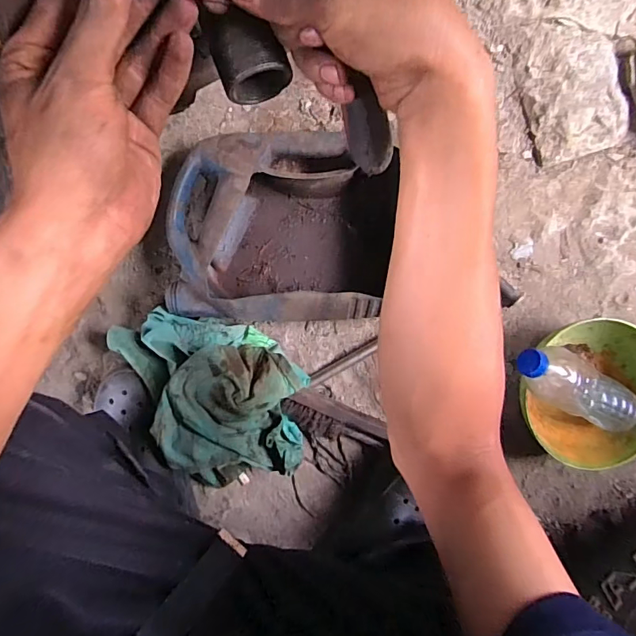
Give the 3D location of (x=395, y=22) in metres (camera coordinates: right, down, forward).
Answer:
(0.035, -0.133, 0.205)

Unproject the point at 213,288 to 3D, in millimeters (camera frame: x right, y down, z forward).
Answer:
(-143, -41, 636)

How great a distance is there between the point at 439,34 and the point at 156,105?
151 mm

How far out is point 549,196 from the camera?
25.14 inches

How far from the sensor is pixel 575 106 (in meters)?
0.60

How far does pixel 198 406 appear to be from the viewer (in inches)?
21.07

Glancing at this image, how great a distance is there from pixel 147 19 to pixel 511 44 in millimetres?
563

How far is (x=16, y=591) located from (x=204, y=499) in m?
0.34

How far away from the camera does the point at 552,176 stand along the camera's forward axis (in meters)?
0.64

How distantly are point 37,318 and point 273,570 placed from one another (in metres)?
0.33

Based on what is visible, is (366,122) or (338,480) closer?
(366,122)

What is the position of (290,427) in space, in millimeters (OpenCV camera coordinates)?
(-35, 143, 598)

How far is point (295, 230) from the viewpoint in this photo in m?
0.64

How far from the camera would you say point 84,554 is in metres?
0.33

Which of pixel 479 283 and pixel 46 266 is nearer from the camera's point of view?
pixel 46 266

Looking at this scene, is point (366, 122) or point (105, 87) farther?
point (366, 122)

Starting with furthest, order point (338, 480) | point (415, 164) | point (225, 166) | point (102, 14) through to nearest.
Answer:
point (338, 480)
point (225, 166)
point (415, 164)
point (102, 14)

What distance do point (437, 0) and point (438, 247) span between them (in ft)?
0.40

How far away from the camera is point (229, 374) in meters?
0.55

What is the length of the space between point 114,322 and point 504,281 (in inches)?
21.68

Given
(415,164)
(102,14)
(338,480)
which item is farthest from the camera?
(338,480)

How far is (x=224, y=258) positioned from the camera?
0.64m

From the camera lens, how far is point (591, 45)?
606 mm
